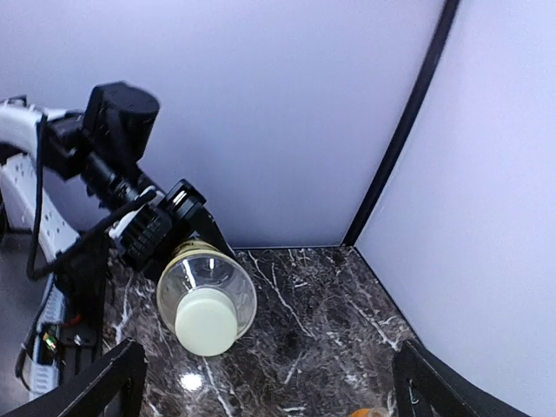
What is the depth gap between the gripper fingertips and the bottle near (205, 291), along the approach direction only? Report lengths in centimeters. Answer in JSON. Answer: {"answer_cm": 4.6}
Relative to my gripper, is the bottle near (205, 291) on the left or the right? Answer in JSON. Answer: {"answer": "left"}
